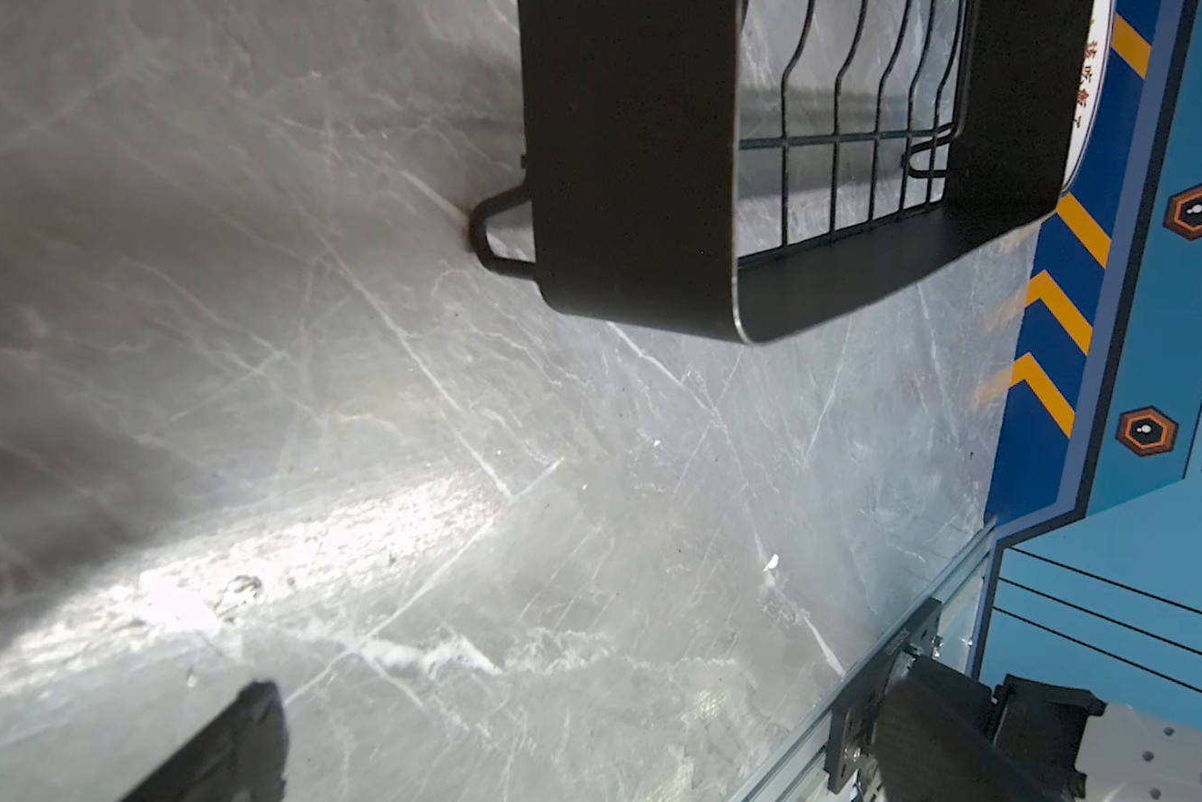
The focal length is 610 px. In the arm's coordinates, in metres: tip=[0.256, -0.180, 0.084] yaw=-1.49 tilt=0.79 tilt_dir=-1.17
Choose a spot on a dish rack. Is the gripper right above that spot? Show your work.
Dish rack: pixel (805, 12)
Spot straight below the gripper: (363, 540)
Offset right in the image ≈ 0.185 m
Offset up in the image ≈ 0.140 m
Image right, in the arm's axes = (cos(yaw), sin(yaw)) = (cos(-1.49), sin(-1.49)) = (0.081, -0.997)
Image up, in the arm's axes = (-sin(yaw), cos(yaw)) = (0.997, 0.081)
Move = offset right × image right + offset up × image up = 0.185 × (0.081, -0.997) + 0.140 × (0.997, 0.081) = (0.155, -0.173) m
Target = tip + move = (0.256, -0.180) + (0.155, -0.173) = (0.411, -0.353) m
Distance to move = √(0.155² + (-0.173)²) = 0.232 m
Lined up (within 0.02 m)? 0.232 ≥ 0.02, so no
